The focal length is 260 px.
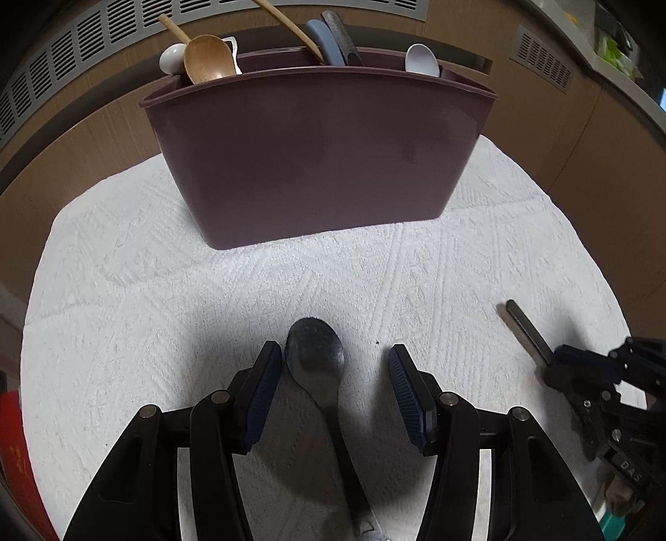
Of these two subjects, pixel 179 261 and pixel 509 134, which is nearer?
pixel 179 261

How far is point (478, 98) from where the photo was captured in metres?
0.09

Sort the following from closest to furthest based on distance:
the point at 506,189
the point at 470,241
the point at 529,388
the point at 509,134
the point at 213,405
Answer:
the point at 213,405
the point at 529,388
the point at 470,241
the point at 506,189
the point at 509,134

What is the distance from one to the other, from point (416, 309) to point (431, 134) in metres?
0.10

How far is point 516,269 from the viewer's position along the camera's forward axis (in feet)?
0.53

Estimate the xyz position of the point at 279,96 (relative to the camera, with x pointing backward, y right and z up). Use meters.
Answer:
(-0.083, -0.022, 0.075)

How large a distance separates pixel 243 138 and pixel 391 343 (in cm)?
12.3

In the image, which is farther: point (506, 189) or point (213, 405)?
point (506, 189)

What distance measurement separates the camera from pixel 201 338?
12.3 centimetres

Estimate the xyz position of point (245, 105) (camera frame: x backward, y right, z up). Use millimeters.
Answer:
(-82, -36, 72)

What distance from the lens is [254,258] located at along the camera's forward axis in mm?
151

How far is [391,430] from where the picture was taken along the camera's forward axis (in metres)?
0.10

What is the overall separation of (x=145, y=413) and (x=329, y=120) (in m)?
0.14

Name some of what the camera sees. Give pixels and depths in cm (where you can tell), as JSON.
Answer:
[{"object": "dark metal spoon", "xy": [316, 354], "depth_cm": 11.1}, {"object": "white textured cloth", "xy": [124, 266], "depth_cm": 14.1}, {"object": "maroon utensil holder", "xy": [316, 166], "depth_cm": 11.9}, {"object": "wooden spoon", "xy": [207, 58]}]

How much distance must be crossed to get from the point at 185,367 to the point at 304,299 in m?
0.08

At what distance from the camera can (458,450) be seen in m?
0.05

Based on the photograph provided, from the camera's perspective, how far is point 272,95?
81 millimetres

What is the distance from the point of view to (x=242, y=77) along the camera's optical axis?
0.07 m
